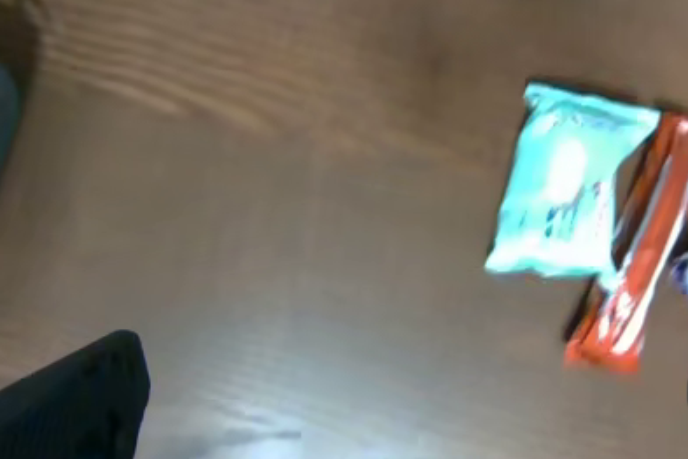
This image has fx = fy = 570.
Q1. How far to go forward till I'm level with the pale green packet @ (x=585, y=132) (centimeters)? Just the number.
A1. 26.2

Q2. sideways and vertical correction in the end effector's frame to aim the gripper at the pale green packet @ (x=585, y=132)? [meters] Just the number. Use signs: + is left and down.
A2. [-0.106, 0.069]

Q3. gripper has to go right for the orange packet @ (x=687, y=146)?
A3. yes

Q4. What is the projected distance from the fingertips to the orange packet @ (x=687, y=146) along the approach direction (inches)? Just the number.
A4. 10.4

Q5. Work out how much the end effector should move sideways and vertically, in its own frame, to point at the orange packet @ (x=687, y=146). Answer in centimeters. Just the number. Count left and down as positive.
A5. [-17.4, 7.9]

